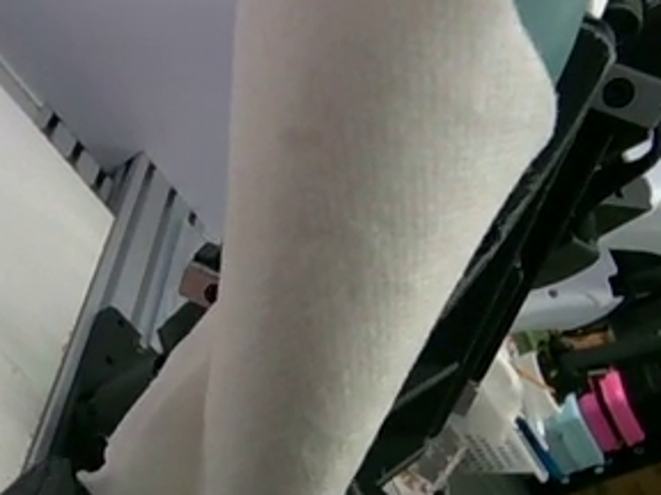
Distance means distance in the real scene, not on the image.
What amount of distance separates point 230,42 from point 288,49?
26.99 inches

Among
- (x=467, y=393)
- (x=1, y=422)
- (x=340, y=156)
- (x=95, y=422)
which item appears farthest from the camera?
(x=95, y=422)

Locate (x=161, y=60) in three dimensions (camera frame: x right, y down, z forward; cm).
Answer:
(-13.9, -15.2, 75.1)

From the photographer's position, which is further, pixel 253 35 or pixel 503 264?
pixel 503 264

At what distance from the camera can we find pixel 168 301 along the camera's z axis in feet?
2.336

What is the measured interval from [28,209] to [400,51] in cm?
56.4

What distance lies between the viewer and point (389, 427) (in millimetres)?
217

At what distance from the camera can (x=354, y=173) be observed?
0.082m

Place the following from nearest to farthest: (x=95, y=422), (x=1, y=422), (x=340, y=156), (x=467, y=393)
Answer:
(x=340, y=156) < (x=467, y=393) < (x=1, y=422) < (x=95, y=422)

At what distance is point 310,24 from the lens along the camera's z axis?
80 mm

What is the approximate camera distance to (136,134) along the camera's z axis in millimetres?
789

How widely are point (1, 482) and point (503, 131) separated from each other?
0.438 m

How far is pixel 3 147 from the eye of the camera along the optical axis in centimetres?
60.7

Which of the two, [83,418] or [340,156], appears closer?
[340,156]

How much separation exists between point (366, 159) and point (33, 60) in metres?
0.723

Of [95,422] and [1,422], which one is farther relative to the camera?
[95,422]

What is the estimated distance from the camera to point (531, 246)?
229 mm

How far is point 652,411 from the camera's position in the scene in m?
4.950

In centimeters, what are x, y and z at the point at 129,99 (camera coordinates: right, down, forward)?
(-17.1, -12.5, 77.0)

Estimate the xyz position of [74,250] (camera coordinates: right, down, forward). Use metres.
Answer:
(-0.181, 0.002, 0.627)

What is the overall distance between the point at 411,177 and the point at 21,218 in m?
0.547

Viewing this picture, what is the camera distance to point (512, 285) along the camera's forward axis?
0.733 ft

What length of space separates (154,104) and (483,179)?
716 millimetres
